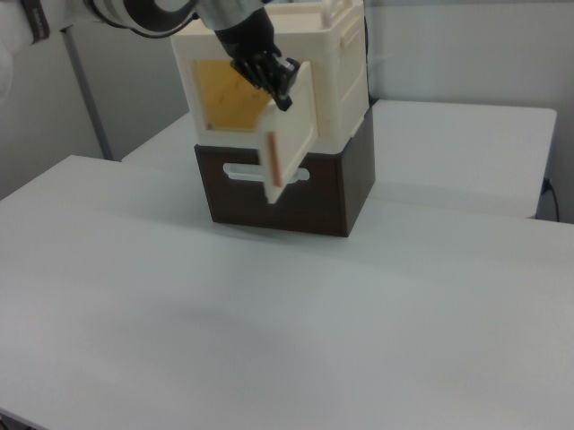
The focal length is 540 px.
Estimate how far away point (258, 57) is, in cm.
76.9
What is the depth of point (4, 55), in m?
0.52
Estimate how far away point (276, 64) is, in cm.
76.7
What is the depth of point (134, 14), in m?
0.60
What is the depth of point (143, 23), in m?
0.61
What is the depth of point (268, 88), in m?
0.83
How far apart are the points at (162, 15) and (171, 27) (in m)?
0.03
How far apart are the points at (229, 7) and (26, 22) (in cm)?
23.5
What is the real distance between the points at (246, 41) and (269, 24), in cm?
4.4
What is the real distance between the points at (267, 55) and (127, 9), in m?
0.21
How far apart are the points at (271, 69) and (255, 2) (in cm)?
10.8
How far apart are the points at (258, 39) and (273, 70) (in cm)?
5.7
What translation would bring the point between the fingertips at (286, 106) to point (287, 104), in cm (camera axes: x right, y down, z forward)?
0.1, 0.1, -1.9
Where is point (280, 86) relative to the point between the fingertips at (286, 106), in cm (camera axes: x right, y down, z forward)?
-0.9, -1.6, -6.5
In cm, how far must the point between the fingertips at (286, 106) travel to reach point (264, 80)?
7.5
